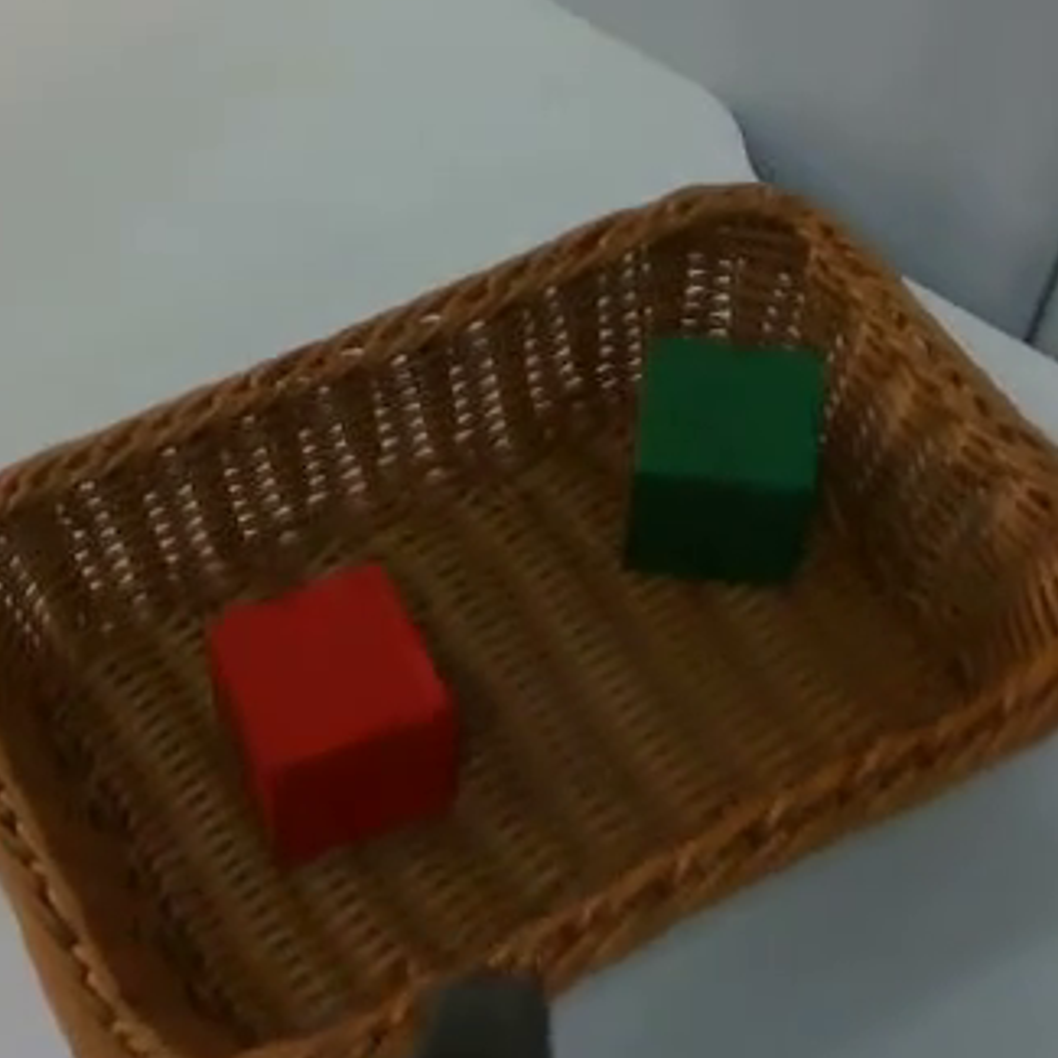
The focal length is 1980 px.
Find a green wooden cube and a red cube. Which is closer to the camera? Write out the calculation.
Green wooden cube: at (734, 415), depth ≈ 53.8 cm
Red cube: at (336, 701), depth ≈ 48.7 cm
Comparison: 48.7 < 53.8
Closer: red cube
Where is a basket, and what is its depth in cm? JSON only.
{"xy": [675, 740], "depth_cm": 54.0}
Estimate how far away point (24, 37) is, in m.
0.719
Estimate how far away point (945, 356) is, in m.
0.549
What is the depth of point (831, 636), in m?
0.558
